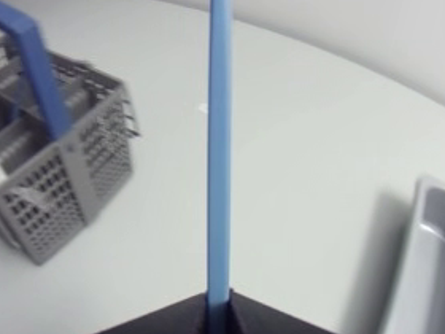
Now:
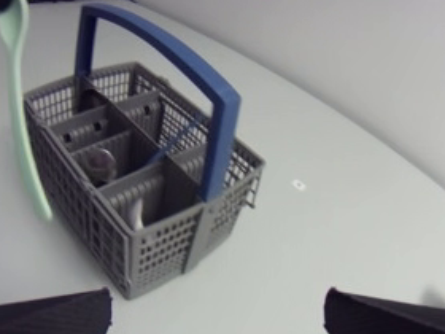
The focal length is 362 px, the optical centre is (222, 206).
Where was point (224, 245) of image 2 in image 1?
[132, 185]
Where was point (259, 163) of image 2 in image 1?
[118, 84]
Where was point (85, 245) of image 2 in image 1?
out of view
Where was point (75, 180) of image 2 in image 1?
out of view
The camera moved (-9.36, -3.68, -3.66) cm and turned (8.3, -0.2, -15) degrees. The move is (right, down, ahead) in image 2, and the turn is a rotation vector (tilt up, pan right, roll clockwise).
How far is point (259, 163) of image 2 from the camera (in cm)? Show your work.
In image 1: (118, 84)
Lens distortion: too large to triangulate
Estimated depth ≈ 33.0 cm
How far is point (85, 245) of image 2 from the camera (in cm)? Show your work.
In image 1: out of view, so can't triangulate
Estimated depth ≈ 35.6 cm
